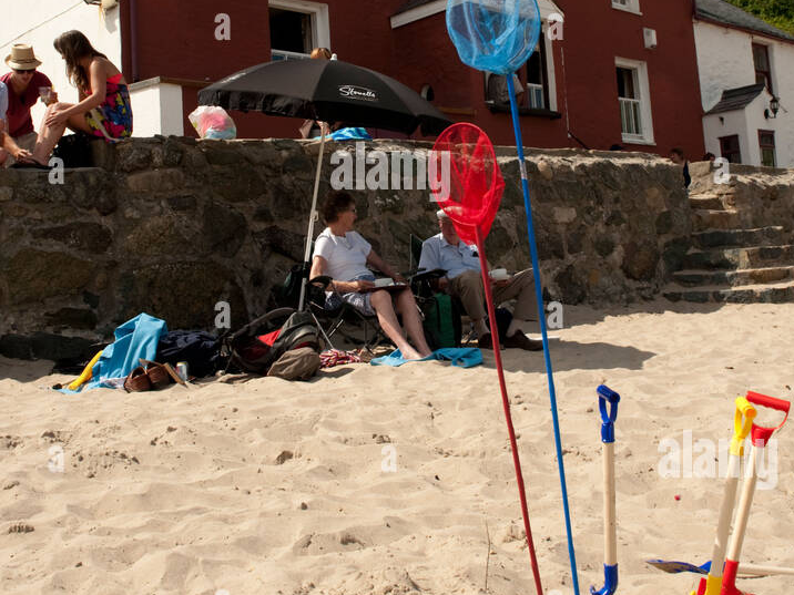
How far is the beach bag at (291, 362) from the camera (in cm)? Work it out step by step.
Edges: (268, 368), (321, 367)
True size ≈ 28.3 cm
Size in the image = √((321 - 268)² + (368 - 367)²) = 53 px
Focal length ≈ 930 px
Distance = focal length · true size / size in the image = 930 · 28.3 / 53 = 496.6 cm
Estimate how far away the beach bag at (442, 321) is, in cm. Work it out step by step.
Edges: (436, 293), (447, 348)
True size ≈ 35.1 cm
Size in the image = √((447 - 436)² + (348 - 293)²) = 56 px
Distance = focal length · true size / size in the image = 930 · 35.1 / 56 = 582.9 cm
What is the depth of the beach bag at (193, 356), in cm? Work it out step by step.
Edges: (155, 359), (222, 358)
True size ≈ 36.7 cm
Size in the image = √((222 - 155)² + (359 - 358)²) = 67 px
Distance = focal length · true size / size in the image = 930 · 36.7 / 67 = 509.4 cm
